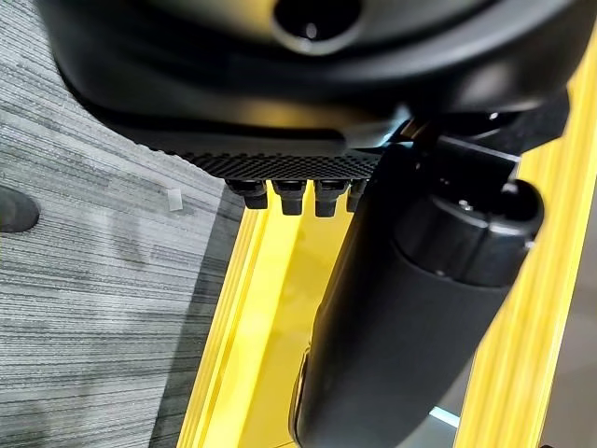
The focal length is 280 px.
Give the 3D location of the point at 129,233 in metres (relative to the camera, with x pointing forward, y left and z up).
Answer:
(0.512, 0.329, 0.003)

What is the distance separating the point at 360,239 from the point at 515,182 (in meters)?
0.035

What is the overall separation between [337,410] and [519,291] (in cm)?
14.7

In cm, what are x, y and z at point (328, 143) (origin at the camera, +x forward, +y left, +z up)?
(6.6, -0.4, 2.1)

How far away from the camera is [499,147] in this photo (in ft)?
0.187

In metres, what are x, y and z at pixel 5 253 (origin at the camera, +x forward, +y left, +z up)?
(0.407, 0.448, -0.027)

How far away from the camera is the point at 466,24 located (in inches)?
1.60

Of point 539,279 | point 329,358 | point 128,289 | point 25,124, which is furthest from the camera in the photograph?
point 128,289

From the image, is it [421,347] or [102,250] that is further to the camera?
[102,250]

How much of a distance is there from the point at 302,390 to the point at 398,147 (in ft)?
0.262

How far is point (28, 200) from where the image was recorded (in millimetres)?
418

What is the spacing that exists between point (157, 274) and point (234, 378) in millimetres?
250

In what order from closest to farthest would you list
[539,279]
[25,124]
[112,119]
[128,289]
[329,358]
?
[112,119] → [329,358] → [539,279] → [25,124] → [128,289]

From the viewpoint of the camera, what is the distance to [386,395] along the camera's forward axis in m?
0.077

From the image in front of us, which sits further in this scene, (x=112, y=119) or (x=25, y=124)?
(x=25, y=124)

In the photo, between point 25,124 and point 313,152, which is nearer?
point 313,152

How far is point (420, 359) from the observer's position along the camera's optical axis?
0.070 meters

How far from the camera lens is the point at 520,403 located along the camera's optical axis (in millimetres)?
158

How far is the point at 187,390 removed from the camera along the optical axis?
0.615 m

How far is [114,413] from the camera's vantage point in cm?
52.3

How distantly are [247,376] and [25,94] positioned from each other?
0.548 meters

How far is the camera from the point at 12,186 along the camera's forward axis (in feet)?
1.329

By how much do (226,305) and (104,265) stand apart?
228 mm
